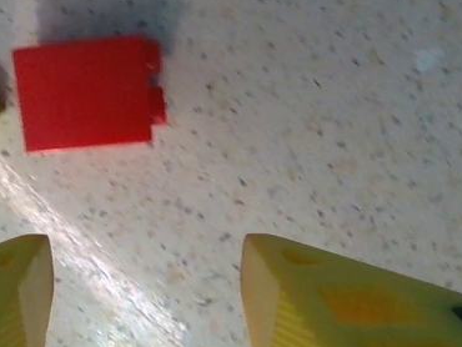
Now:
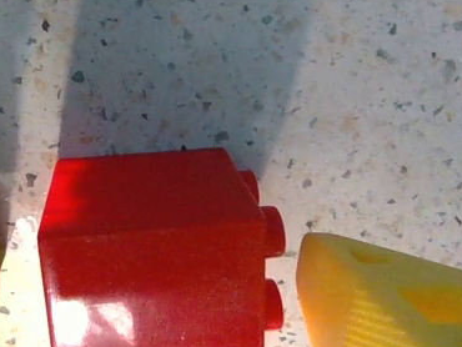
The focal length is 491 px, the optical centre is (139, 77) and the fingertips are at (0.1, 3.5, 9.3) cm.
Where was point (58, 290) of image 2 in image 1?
[25, 92]
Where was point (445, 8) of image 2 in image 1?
out of view
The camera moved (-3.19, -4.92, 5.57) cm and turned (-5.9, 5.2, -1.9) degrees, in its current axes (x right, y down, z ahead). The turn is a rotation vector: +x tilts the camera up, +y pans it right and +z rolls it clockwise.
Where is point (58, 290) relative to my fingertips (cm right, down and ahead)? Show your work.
Match in image 1: (25, 92)
Lens distortion: small
Without the rotation = (25, 92) rotated by (5.9, -5.2, 1.9) degrees = (-23, 36)
Disparity in y = 36 - 290 = -254 px
Pixels from centre = 36 - 77 = -41 px
Depth = (focal length · move down - pixels from centre · move ahead) / disparity = (491 · (-4.92) - (-41) · 5.57) / (-254) = (-2415.72 - (-228.37)) / (-254) = -2187.35 / (-254) = 8.6 cm
Right of the camera = (x - centre x) · depth / focal length = (58 - 139) · 8.6 / 491 = -1.4 cm
Down from the camera = (y - centre y) · depth / focal length = (290 - 77) · 8.6 / 491 = 3.7 cm
From the fingertips = (right, down, depth) - fingertips = (-1.4, 3.7, 8.6) - (0.1, 3.5, 9.3) = (-1.5, 0.2, -0.7) cm
Would the fingertips close on that exact spot? yes
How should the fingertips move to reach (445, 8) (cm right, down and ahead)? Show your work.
Match in image 1: out of view, so can't triangulate
Depth ≈ 10.6 cm
Right of the camera = (x - centre x) · depth / focal length = (445 - 139) · 10.6 / 491 = 6.6 cm
Down from the camera = (y - centre y) · depth / focal length = (8 - 77) · 10.6 / 491 = -1.5 cm
From the fingertips = (right, down, depth) - fingertips = (6.6, -1.5, 10.6) - (0.1, 3.5, 9.3) = (6.5, -5.0, 1.3) cm
Would the fingertips close on that exact spot? no
